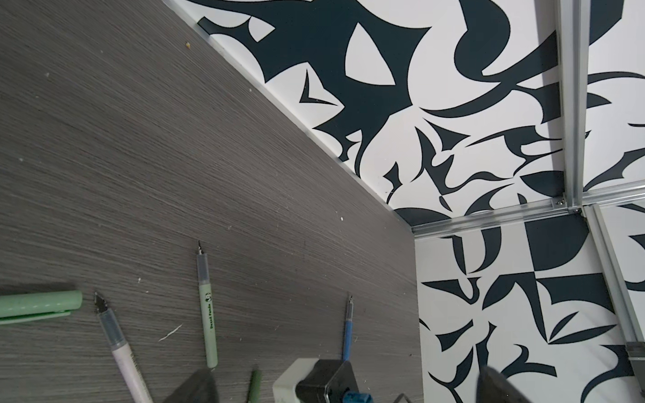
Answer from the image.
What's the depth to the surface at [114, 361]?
260 mm.
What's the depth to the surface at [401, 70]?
483 mm.
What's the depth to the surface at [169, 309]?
304 mm.
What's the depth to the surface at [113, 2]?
332 mm.
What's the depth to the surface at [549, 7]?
381 mm.
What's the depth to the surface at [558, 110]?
523 mm.
